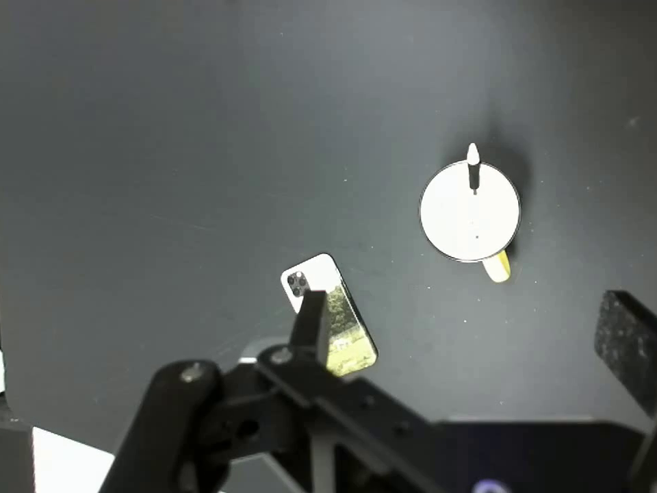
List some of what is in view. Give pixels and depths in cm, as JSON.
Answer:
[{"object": "pen", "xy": [474, 168], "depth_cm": 44.4}]

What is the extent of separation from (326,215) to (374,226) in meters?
0.062

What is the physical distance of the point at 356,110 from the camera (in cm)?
57.6

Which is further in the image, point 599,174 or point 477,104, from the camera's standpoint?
point 477,104

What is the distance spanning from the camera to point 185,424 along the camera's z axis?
0.093 metres

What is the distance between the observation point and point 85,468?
1.101m

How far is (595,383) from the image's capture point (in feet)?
1.729

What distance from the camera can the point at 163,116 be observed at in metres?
0.674

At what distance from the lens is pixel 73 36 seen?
70.1cm

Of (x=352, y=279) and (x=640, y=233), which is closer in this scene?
(x=640, y=233)

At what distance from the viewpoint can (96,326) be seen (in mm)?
788

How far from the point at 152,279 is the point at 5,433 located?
3.205ft

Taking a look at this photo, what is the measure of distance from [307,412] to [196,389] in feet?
0.078

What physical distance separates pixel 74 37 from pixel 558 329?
715 mm

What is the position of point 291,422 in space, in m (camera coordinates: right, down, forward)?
(-0.008, 0.039, 0.112)

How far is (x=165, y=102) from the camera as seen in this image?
0.669 metres

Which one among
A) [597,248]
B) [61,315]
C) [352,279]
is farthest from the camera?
[61,315]

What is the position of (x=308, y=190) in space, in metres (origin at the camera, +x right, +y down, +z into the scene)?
(-0.024, -0.069, 0.616)
